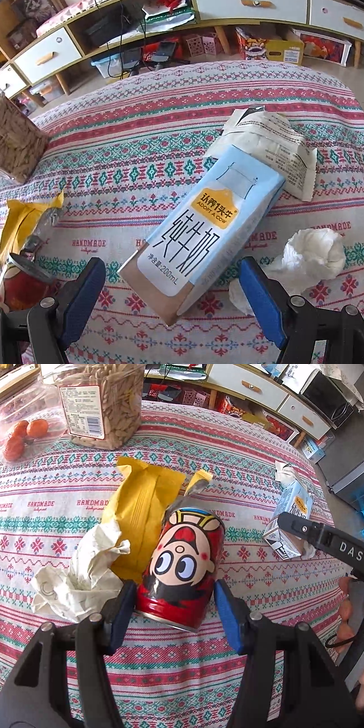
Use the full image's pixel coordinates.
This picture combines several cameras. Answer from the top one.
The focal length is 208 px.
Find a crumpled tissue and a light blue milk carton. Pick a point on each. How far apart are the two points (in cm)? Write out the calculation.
Crumpled tissue: at (313, 254), depth ≈ 10.2 cm
Light blue milk carton: at (205, 227), depth ≈ 12.1 cm
Gap across the image ≈ 6.8 cm
Depth gap = 12.1 − 10.2 = 1.9 cm
Straight-line distance = √(gap across the image² + depth gap²) = √(6.8² + 1.9²) = 7.1 cm
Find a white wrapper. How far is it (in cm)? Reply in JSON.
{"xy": [273, 150], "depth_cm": 14.8}
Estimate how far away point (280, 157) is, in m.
0.146
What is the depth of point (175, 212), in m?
0.129
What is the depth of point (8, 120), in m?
0.182
